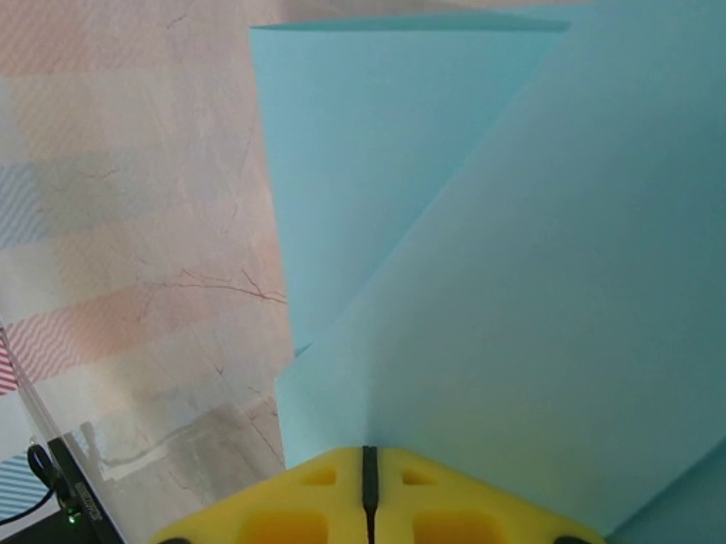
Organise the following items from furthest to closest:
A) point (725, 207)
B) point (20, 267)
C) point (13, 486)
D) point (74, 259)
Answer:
1. point (13, 486)
2. point (20, 267)
3. point (74, 259)
4. point (725, 207)

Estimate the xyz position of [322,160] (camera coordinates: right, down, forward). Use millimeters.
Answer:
(-6, -16, 81)

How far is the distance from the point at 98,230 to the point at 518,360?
6.45 inches

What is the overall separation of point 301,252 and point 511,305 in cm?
4.1

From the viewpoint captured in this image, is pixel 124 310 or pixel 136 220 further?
pixel 124 310

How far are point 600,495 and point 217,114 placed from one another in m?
0.09

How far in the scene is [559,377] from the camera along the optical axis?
2.42 inches

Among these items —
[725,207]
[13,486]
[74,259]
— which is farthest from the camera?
[13,486]

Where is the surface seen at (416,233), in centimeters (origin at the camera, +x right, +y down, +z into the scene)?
(0.7, -0.5, 7.1)

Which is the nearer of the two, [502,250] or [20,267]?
[502,250]

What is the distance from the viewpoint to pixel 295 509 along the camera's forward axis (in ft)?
0.23

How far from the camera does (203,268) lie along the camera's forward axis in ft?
0.42

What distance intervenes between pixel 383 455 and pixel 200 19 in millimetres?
79

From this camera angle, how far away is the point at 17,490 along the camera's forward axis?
27.01 inches

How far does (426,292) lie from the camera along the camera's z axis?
0.239 ft

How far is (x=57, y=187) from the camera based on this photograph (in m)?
0.21

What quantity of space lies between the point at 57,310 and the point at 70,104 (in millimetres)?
160

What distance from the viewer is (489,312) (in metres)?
0.07

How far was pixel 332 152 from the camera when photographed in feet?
0.26

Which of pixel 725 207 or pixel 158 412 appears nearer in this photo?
pixel 725 207

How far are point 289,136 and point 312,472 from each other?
0.164 ft

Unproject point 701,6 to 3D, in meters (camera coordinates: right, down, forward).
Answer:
(0.026, -0.020, 0.041)

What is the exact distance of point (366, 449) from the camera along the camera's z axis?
0.290 feet
